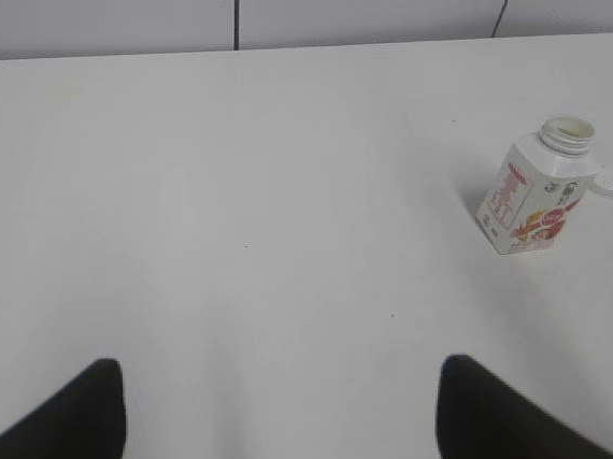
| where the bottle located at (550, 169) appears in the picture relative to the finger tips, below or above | above |
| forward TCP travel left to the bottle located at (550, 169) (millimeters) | 280 |
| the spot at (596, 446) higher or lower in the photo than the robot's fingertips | lower |
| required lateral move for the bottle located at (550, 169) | right |
